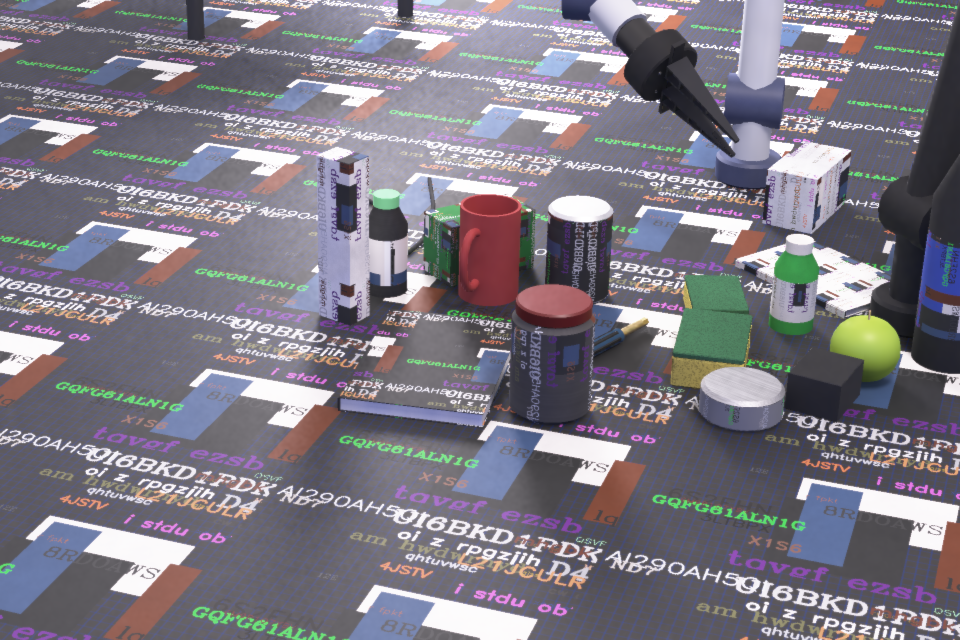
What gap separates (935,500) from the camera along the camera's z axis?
1.69 m

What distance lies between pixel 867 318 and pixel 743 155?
0.57 meters

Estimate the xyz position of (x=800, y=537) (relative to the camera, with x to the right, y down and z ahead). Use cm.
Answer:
(28.9, 19.6, 162.7)

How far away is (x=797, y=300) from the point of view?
1.99m

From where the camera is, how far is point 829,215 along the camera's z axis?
7.642ft

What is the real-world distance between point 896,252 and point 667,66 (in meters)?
0.35

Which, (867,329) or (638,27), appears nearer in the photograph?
(867,329)

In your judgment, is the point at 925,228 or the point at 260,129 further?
the point at 260,129

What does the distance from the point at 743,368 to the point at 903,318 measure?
251 millimetres

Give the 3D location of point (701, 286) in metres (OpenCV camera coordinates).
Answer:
(0.252, -0.038, 2.049)

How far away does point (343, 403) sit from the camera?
1.82m

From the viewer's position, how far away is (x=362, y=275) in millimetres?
1996

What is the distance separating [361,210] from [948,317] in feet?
2.09

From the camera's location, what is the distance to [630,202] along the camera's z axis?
93.07 inches

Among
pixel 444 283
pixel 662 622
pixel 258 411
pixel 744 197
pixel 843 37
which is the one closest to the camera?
pixel 662 622

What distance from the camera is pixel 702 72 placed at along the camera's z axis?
9.469 ft

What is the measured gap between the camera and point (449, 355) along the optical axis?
1908mm
